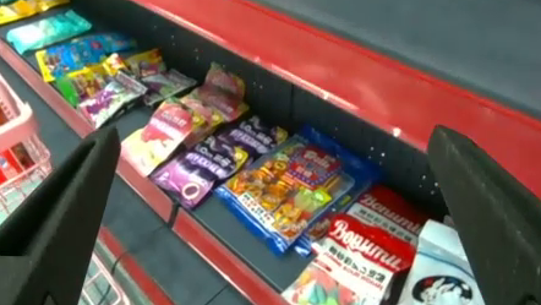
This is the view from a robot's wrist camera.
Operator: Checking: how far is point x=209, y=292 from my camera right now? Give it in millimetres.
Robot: 998
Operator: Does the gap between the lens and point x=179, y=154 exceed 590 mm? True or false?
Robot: true
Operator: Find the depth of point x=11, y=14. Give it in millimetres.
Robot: 1155
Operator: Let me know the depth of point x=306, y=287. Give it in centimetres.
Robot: 55.3
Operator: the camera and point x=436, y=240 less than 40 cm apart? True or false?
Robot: false
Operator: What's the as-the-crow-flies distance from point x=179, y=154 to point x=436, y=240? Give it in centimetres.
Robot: 45.1
